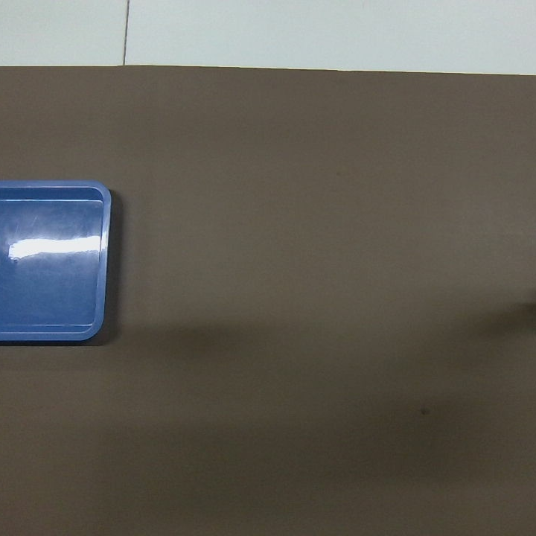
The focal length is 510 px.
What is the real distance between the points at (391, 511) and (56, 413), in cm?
56.9
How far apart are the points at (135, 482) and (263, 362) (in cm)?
27.6
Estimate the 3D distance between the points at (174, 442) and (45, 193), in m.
0.476
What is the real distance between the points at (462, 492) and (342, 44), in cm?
81.1
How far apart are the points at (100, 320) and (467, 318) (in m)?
0.614
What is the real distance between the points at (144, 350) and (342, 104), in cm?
55.4
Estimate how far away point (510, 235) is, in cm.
89.5
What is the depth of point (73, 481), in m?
0.817
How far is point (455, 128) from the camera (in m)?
0.927
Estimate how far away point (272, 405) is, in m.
0.849
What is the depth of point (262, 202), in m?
0.895
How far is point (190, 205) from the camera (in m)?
0.895
